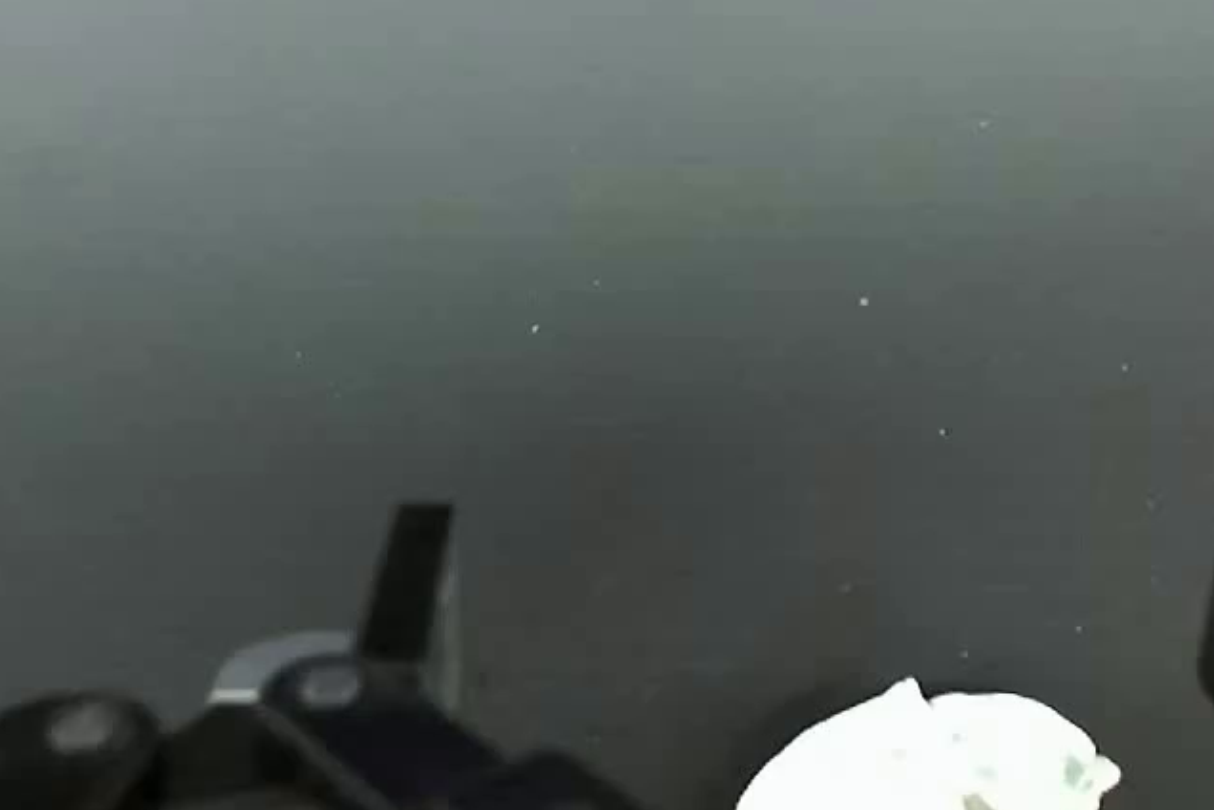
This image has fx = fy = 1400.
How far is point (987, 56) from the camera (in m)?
0.485
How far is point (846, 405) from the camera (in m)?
0.526
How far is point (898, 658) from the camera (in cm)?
55.9
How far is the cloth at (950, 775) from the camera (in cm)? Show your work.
Physical size ≈ 13.2 cm
Edge pixels: (749, 783), (1119, 769)
Size in pixels = sqrt((1119 - 749)^2 + (783 - 769)^2) = 370 px
Distance = focal length * physical size / size in pixels = 1400 * 13.2 / 370 = 49.9 cm
